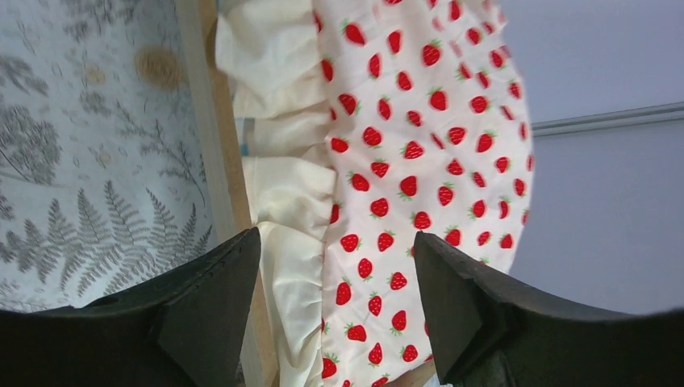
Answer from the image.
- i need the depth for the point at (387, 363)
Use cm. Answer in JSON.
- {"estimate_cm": 29.9}
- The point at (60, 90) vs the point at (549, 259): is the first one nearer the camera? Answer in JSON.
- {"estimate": true}
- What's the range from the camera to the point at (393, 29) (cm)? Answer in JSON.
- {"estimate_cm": 26.6}
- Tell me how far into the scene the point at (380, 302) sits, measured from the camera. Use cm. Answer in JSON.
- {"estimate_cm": 29.4}
